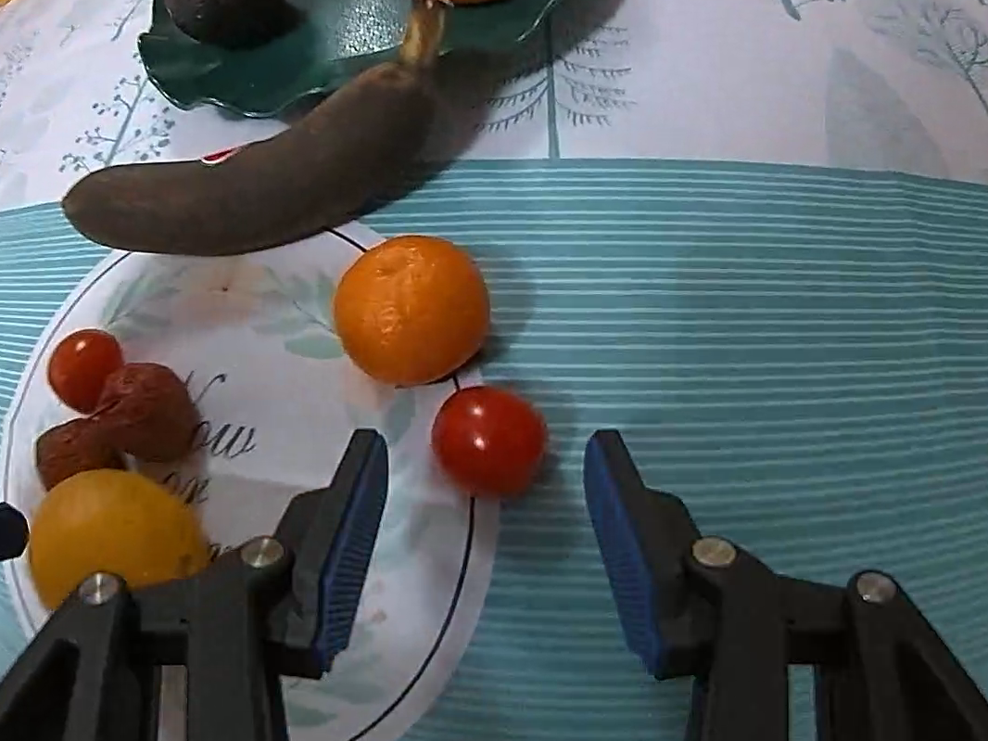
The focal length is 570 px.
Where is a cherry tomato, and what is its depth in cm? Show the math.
Location: (489, 439)
Edge pixels: (431, 428), (546, 457)
Apparent size = sqrt((546 - 431)**2 + (457 - 428)**2) = 119 px
Real size ~ 2.8 cm
Depth = focal length * real size / apparent size = 570 * 2.8 / 119 = 13.4 cm
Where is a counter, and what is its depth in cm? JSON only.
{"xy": [855, 262], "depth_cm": 15.2}
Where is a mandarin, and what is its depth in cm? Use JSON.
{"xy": [411, 323], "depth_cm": 13.0}
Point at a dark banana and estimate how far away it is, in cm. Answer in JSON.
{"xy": [262, 188], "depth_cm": 16.2}
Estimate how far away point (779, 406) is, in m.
0.138
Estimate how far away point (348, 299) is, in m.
0.138
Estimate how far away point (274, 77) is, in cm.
21.5
